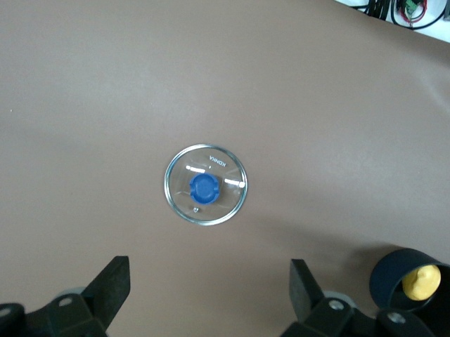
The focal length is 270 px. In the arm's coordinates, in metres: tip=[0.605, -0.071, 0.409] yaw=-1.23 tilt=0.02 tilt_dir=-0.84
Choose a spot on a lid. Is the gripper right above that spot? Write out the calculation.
Lid: pixel (207, 184)
Where the gripper would land: (218, 188)
Error right in the picture ≈ -0.022 m
Error up in the picture ≈ 0.009 m
Picture right, in the arm's axes = (cos(yaw), sin(yaw)) = (cos(-1.23), sin(-1.23)) = (0.334, -0.942)
Picture up, in the arm's axes = (-sin(yaw), cos(yaw)) = (0.942, 0.334)
Move = error right * picture right + error up * picture up = -0.022 * (0.334, -0.942) + 0.009 * (0.942, 0.334) = (0.001, 0.024) m
New position = tip + move = (0.605, -0.071) + (0.001, 0.024) = (0.606, -0.047) m
Distance to move = sqrt(0.001^2 + 0.024^2) = 0.024 m
Lined up (within 0.02 m)? 0.024 >= 0.02, so no
